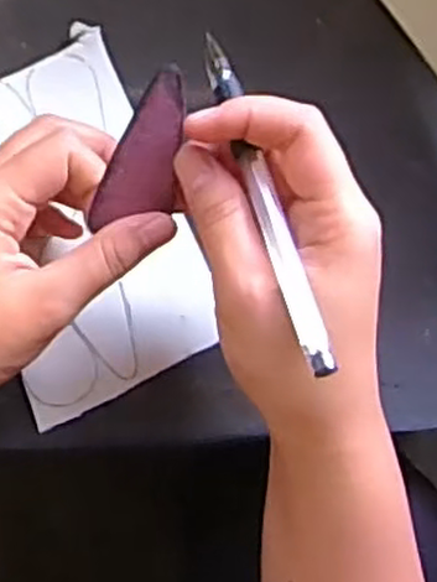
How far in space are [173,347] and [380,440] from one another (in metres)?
0.109

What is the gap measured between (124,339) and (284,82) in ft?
0.506

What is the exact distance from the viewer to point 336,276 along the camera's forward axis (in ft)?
0.948

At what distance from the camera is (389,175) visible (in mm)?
433

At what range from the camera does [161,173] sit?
0.309 meters

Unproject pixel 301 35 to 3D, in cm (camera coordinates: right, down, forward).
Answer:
(3.9, -12.3, 43.8)

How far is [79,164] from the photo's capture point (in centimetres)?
31.0

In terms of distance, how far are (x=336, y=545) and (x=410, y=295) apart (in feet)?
0.489

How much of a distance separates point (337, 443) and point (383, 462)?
0.032 metres

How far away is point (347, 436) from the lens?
29.9cm

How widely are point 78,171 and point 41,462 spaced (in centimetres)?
52.5

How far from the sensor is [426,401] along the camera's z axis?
39.8cm

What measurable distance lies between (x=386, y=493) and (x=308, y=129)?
139mm

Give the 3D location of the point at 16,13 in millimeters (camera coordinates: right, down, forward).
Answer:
(-93, -126, 396)

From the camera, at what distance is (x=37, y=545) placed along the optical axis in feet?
2.512

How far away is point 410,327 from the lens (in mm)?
413

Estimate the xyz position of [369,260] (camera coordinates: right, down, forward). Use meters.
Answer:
(0.052, -0.009, 0.298)

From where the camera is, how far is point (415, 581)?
335 millimetres
